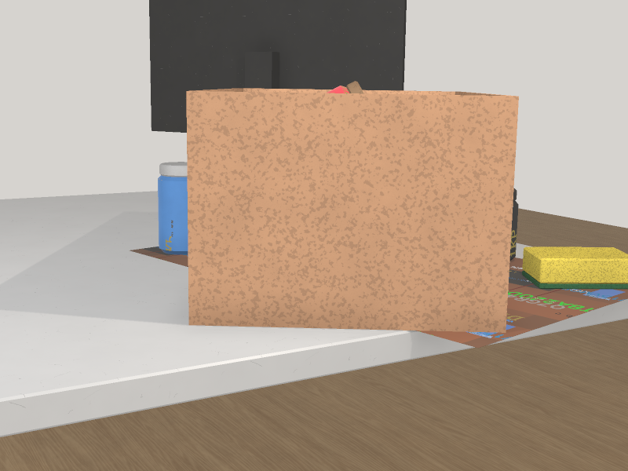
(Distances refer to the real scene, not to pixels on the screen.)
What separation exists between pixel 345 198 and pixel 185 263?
0.367m

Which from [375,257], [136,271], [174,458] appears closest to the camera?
[375,257]

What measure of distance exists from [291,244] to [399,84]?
26.32 inches

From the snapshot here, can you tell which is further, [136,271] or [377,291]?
[136,271]

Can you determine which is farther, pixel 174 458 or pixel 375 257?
pixel 174 458

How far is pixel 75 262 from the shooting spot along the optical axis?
1.099m

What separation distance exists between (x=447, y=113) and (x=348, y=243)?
0.149 meters

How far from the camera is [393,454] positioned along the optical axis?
2.387 meters

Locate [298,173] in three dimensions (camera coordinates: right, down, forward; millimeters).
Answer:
(-14, -57, 797)

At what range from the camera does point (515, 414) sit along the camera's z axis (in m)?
2.691

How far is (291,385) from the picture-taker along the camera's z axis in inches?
114.88

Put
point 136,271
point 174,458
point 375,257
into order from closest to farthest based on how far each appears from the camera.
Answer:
point 375,257 → point 136,271 → point 174,458

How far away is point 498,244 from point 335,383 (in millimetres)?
2196

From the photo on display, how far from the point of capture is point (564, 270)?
0.991 meters

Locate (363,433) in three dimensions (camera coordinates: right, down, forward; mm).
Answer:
(145, 577, 2523)

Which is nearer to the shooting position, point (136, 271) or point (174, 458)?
point (136, 271)

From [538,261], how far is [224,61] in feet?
2.560

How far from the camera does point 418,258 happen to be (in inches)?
31.76

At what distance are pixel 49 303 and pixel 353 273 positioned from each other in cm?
32.5

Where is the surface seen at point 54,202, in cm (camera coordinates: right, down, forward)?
(-48.8, -6.3, 163.1)

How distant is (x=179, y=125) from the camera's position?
5.349ft

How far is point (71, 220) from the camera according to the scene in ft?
4.656

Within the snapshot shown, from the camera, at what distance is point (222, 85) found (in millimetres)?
1571
